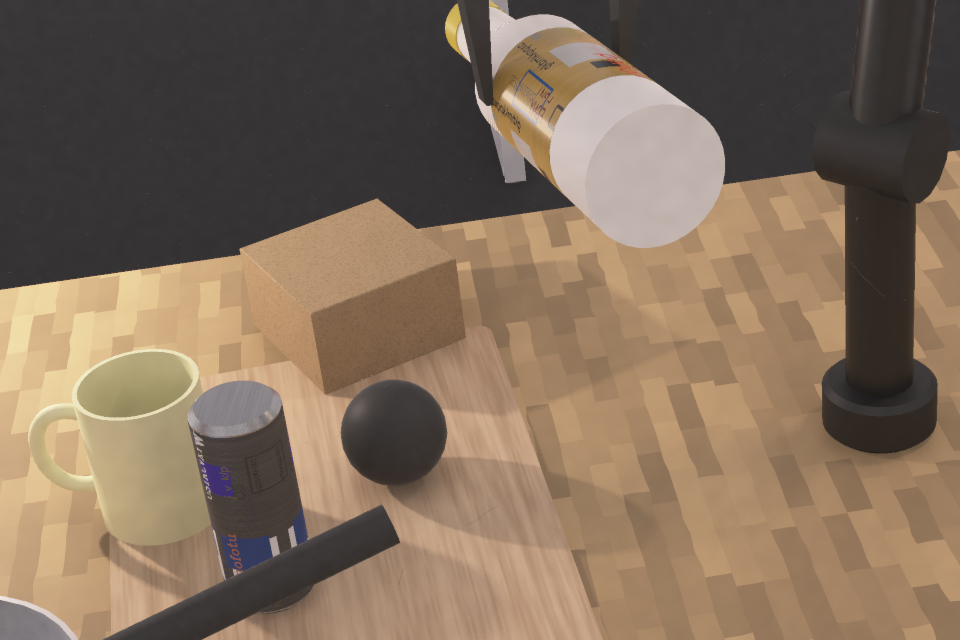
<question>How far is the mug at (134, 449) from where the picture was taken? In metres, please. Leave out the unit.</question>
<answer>1.13</answer>
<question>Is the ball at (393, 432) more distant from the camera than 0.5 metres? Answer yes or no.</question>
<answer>Yes</answer>
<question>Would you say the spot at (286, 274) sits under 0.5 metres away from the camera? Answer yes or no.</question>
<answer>No</answer>
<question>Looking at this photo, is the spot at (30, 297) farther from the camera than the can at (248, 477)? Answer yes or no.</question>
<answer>Yes</answer>
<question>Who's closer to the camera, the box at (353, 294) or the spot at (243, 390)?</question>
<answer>spot at (243, 390)</answer>
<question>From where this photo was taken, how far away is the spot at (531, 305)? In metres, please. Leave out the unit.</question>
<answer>1.37</answer>
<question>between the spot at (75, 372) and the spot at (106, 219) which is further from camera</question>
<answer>spot at (106, 219)</answer>
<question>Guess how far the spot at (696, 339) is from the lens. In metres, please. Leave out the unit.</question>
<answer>1.31</answer>
